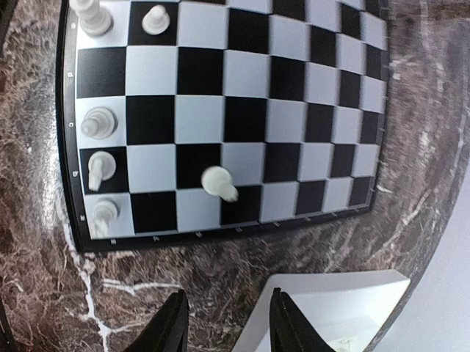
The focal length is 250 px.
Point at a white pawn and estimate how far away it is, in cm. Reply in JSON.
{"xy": [216, 180], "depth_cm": 17.4}
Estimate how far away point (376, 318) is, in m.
0.333
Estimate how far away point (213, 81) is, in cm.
15.4
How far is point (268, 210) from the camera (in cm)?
19.5
